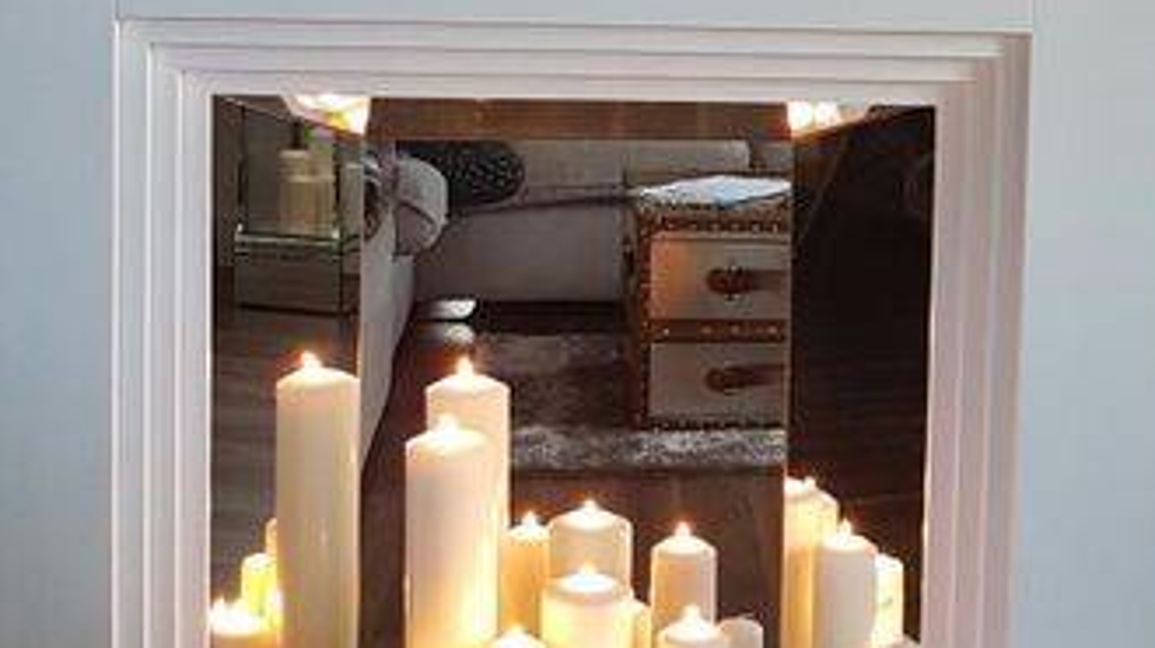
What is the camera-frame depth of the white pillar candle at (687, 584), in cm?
249.4
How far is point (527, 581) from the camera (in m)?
2.50
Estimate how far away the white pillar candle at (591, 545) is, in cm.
248.8
